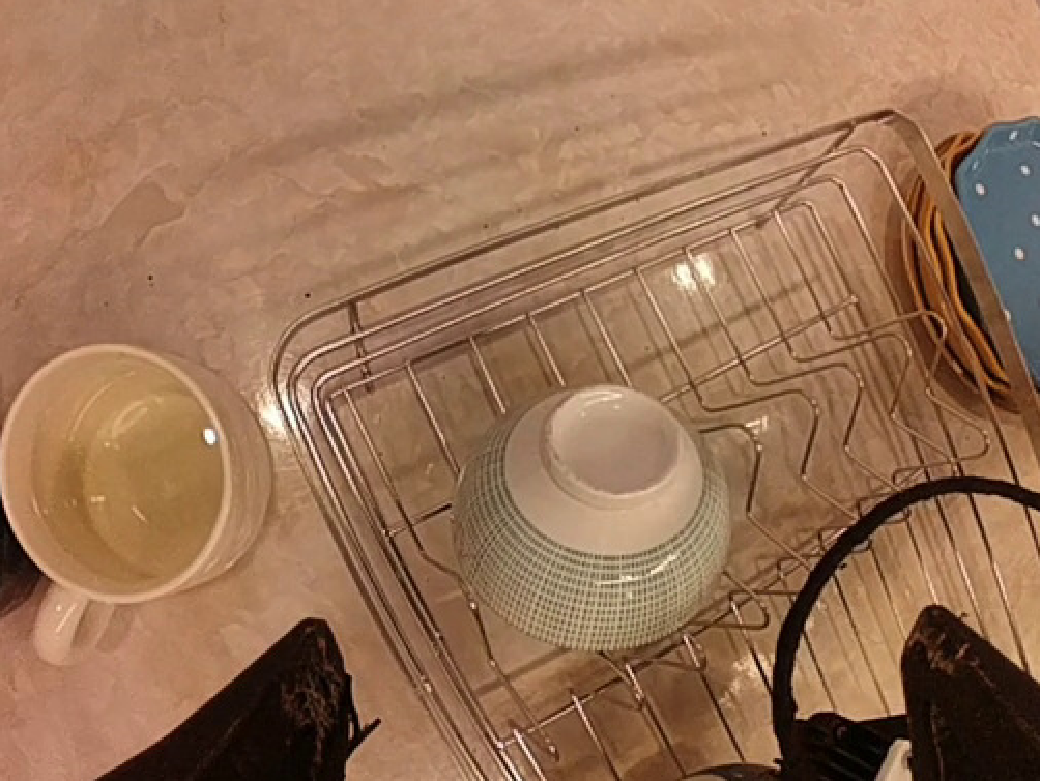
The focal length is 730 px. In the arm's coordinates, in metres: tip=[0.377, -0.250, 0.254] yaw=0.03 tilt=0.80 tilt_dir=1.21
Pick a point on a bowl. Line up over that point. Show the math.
Bowl: pixel (591, 502)
Where the gripper would land: (425, 546)
Gap right in the image ≈ 0.042 m
Gap up in the image ≈ 0.022 m
Image right, in the arm's axes = (cos(yaw), sin(yaw)) = (cos(0.03), sin(0.03)) = (1.000, 0.030)
Image up, in the arm's axes = (-sin(yaw), cos(yaw)) = (-0.030, 1.000)
Move = gap right * image right + gap up * image up = 0.042 * (1.000, 0.030) + 0.022 * (-0.030, 1.000) = (0.041, 0.023) m
Goal = tip + move = (0.377, -0.250) + (0.041, 0.023) = (0.418, -0.227) m
Length of the move = sqrt(0.041^2 + 0.023^2) = 0.047 m
Already lined up (within 0.02 m)? 0.047 >= 0.02, so no
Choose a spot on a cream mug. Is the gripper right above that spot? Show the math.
Cream mug: pixel (135, 458)
Where the gripper would land: (425, 546)
Gap right in the image ≈ -0.134 m
Gap up in the image ≈ 0.031 m
Image right, in the arm's axes = (cos(yaw), sin(yaw)) = (cos(0.03), sin(0.03)) = (1.000, 0.030)
Image up, in the arm's axes = (-sin(yaw), cos(yaw)) = (-0.030, 1.000)
Move = gap right * image right + gap up * image up = -0.134 * (1.000, 0.030) + 0.031 * (-0.030, 1.000) = (-0.135, 0.027) m
Goal = tip + move = (0.377, -0.250) + (-0.135, 0.027) = (0.242, -0.223) m
Length of the move = sqrt((-0.135)^2 + 0.027^2) = 0.138 m
Lined up (within 0.02 m)? 0.138 >= 0.02, so no
